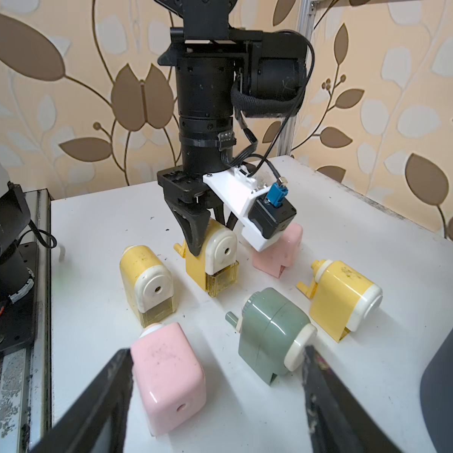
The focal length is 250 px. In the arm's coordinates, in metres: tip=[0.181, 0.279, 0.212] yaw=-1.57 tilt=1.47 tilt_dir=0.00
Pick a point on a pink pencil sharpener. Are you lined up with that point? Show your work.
Pink pencil sharpener: pixel (168, 373)
Where the gripper would land if it went straight down: below the image
Error right in the image ≈ -0.042 m
Error up in the image ≈ 0.068 m
Image right, in the arm's axes = (cos(yaw), sin(yaw)) = (cos(-1.57), sin(-1.57)) = (0.001, -1.000)
Image up, in the arm's axes = (-sin(yaw), cos(yaw)) = (1.000, 0.001)
Move = error right * image right + error up * image up = -0.042 * (0.001, -1.000) + 0.068 * (1.000, 0.001) = (0.068, 0.042) m
Goal = tip + move = (0.181, 0.279) + (0.068, 0.042) = (0.249, 0.321) m
Length of the move = sqrt(0.068^2 + 0.042^2) = 0.080 m
Lined up (within 0.02 m)? 0.080 >= 0.02, so no
